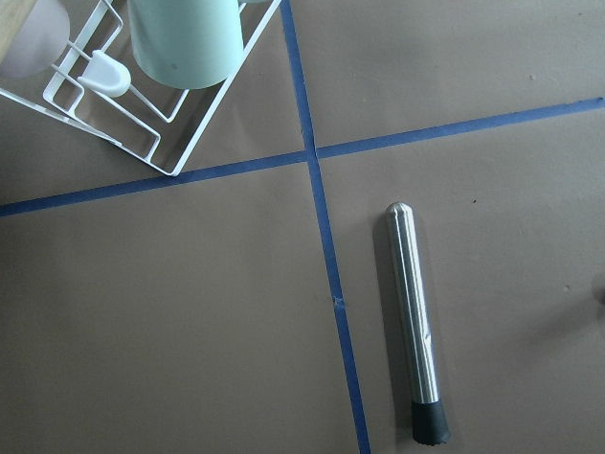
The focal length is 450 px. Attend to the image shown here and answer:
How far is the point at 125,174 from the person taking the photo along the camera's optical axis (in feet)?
1.28

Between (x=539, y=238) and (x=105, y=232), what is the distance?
1.261 feet

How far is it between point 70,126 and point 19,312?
0.17m

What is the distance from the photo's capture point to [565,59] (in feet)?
1.29

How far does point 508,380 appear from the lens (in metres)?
0.40

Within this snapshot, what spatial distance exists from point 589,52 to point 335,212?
267 mm

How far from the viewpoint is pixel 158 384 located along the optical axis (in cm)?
39.4

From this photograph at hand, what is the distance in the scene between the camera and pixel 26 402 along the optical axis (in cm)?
39.2

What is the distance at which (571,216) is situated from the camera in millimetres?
396

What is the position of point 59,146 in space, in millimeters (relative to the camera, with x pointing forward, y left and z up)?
(390, 213, 71)

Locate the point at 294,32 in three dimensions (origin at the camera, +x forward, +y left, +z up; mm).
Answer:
(391, 7, 171)

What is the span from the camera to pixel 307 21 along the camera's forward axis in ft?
1.28

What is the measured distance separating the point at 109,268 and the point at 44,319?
2.88 inches

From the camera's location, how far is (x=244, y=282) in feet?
1.29

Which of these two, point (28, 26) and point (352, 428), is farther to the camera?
point (352, 428)

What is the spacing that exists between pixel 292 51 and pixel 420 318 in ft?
0.84

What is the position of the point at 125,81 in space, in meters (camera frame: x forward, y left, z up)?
(0.236, 0.093, 0.077)

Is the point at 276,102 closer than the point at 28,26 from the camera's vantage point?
No

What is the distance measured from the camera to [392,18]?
392mm
